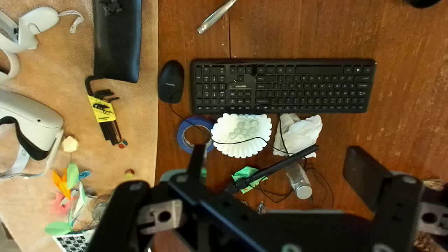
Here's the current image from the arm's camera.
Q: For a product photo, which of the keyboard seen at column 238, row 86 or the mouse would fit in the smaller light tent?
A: the mouse
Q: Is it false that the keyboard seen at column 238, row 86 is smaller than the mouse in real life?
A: yes
